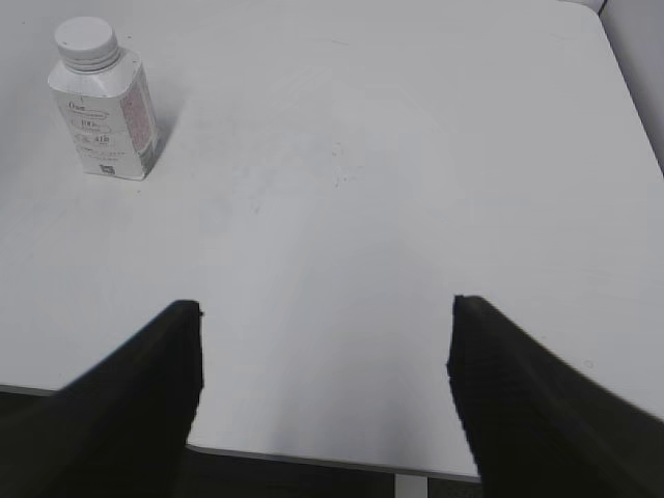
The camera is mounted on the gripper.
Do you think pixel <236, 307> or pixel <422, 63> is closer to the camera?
pixel <236, 307>
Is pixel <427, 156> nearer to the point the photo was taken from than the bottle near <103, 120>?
no
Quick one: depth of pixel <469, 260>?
424 millimeters
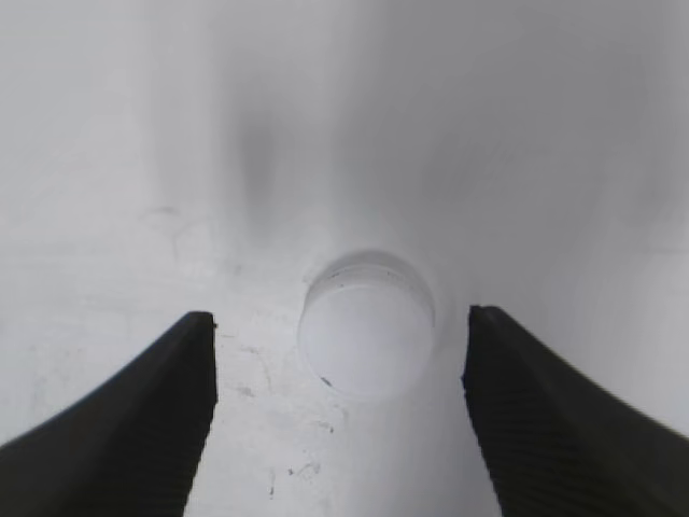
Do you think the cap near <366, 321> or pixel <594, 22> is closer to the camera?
pixel <594, 22>
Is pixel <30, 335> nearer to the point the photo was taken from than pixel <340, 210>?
no
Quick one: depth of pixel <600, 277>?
146 millimeters
